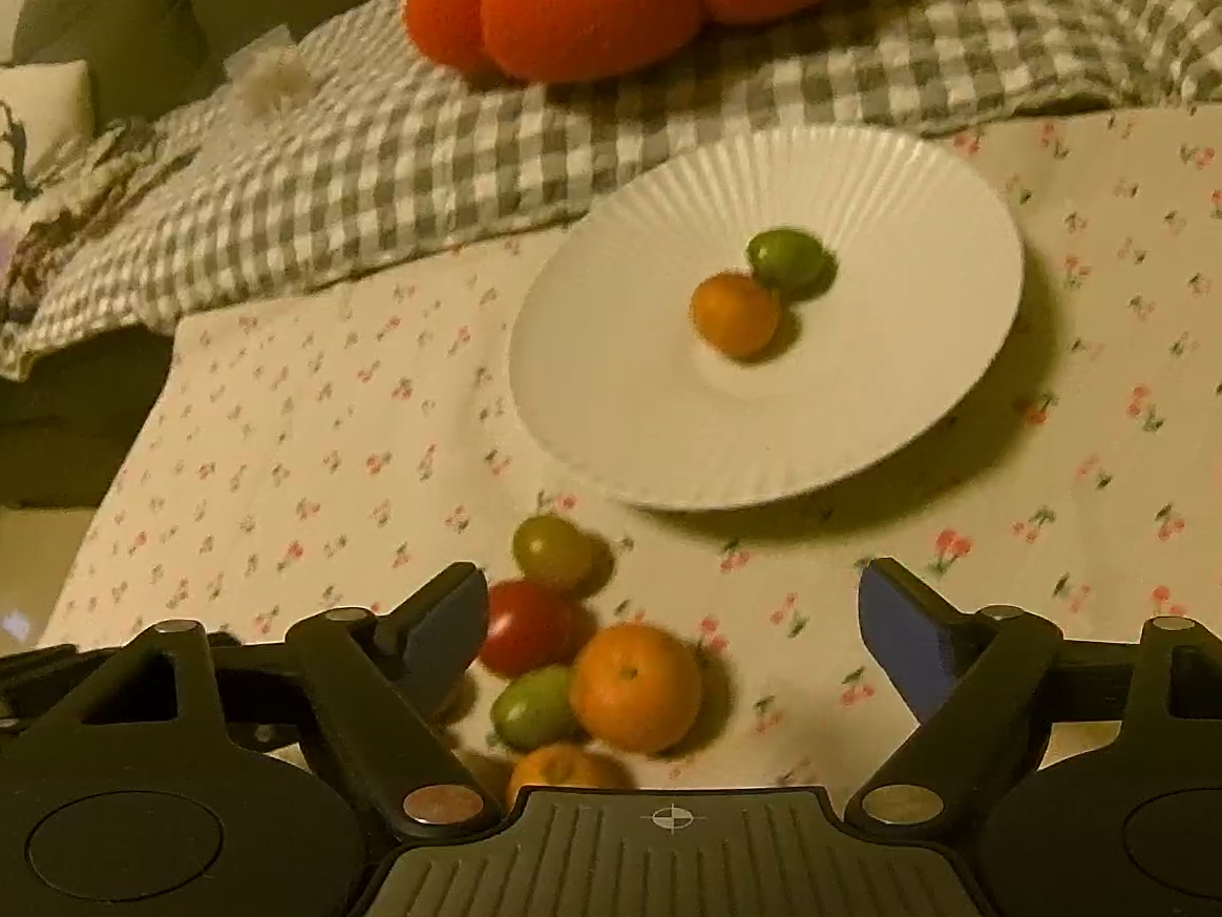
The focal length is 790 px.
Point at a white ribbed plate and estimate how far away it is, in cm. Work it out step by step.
Pixel: (618, 388)
Edges: (522, 419), (1006, 211)
Apparent size = sqrt((1006 - 522)**2 + (419 - 211)**2) = 527 px
True size ~ 20.9 cm
Depth = focal length * true size / apparent size = 790 * 20.9 / 527 = 31.3 cm
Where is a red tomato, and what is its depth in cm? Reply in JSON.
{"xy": [530, 621], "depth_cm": 25.8}
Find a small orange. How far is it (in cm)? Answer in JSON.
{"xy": [566, 767], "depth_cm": 21.9}
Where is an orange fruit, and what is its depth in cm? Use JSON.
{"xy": [635, 682], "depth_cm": 22.2}
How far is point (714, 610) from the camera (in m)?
0.265
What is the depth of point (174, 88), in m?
0.981
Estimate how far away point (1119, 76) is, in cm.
33.6
